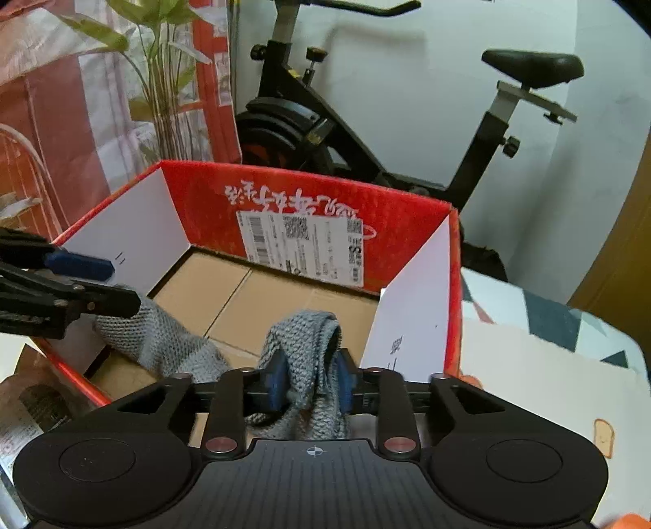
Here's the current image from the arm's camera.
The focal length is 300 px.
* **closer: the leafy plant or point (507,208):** The leafy plant.
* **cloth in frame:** Yes.
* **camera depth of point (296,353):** 0.129 metres.
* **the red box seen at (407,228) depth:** 0.245 metres.
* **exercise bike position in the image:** (325,121)
